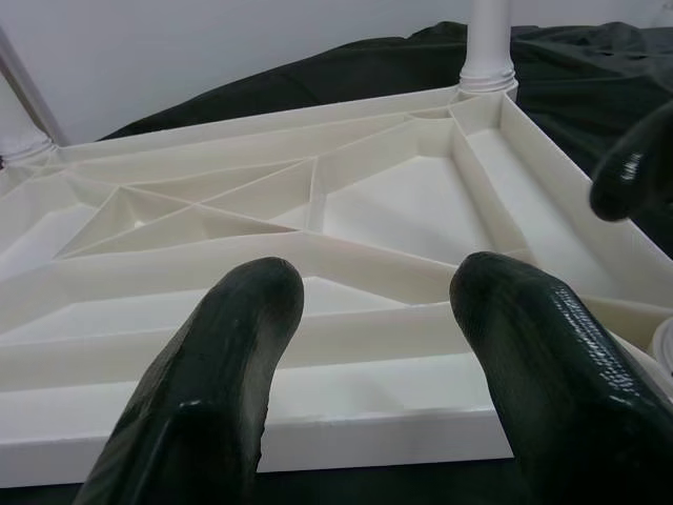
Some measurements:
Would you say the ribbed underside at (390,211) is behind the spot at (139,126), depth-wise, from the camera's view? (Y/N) N
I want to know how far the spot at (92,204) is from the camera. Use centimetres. Somewhere near 33.0 cm.
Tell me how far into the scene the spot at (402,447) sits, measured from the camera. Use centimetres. Close to 13.9 cm.
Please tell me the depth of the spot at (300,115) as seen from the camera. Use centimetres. I'd say 37.4 cm.
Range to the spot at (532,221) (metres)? The camera is 0.239 m from the spot at (532,221).
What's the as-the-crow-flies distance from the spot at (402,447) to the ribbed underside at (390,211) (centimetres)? I get 14.6 cm.
